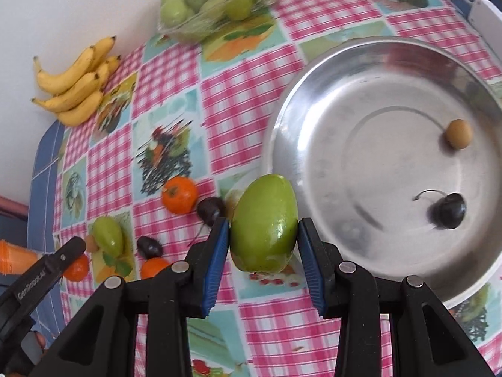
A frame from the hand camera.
Operator: If you sort the green fruit @ (263,230) and the dark cherry @ (449,210) by x ascending, which is at index 0, the dark cherry @ (449,210) or the green fruit @ (263,230)?
Robot: The green fruit.
Operator: If the green fruit @ (263,230) is pushed straight away from the dark cherry @ (449,210), which way does the green fruit @ (263,230) slide in the image, left or right?
Robot: Left.
Operator: If this picture were projected onto a screen, which side would the metal tray @ (355,136) be on for the audience in front: left or right?
Robot: Right.
